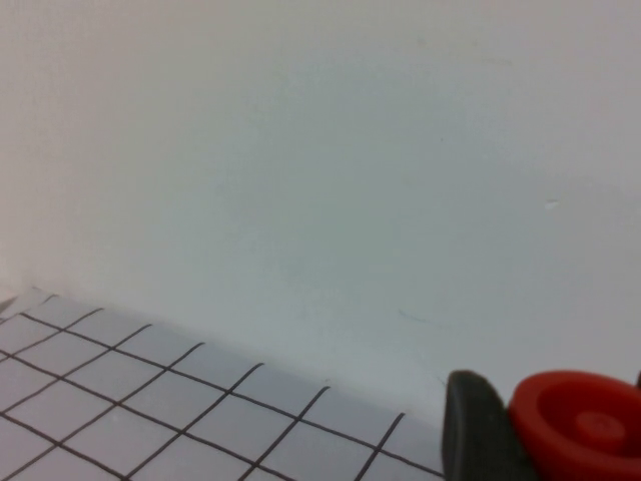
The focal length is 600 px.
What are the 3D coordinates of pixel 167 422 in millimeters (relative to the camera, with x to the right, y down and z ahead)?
(-75, 91, 315)

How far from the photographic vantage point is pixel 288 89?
0.290m

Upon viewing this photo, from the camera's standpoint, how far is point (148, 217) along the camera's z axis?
1.224 feet

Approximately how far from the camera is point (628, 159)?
0.738 feet

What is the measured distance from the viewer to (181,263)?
0.371 meters

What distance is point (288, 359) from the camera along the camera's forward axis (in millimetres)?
347

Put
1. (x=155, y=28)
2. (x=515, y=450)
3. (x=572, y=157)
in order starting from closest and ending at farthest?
1. (x=515, y=450)
2. (x=572, y=157)
3. (x=155, y=28)

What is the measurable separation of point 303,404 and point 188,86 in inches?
7.10

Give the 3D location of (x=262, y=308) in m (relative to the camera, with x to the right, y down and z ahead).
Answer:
(-0.028, 0.035, 0.348)

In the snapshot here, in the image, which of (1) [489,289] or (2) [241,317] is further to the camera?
(2) [241,317]

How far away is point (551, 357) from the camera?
26.5 cm

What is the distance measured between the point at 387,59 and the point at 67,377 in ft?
0.822

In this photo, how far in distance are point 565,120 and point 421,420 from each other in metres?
0.164

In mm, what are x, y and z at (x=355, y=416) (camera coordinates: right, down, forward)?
(22, 88, 315)

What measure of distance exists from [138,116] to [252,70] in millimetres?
88

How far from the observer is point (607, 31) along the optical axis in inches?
8.49

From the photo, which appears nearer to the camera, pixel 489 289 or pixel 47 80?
pixel 489 289

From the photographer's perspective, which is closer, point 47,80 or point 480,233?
point 480,233

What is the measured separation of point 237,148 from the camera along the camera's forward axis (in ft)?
1.048

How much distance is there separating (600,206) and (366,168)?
0.327 ft

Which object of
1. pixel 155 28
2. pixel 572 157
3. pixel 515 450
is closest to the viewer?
pixel 515 450

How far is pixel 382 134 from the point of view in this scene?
270 millimetres

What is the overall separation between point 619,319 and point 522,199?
0.061 metres
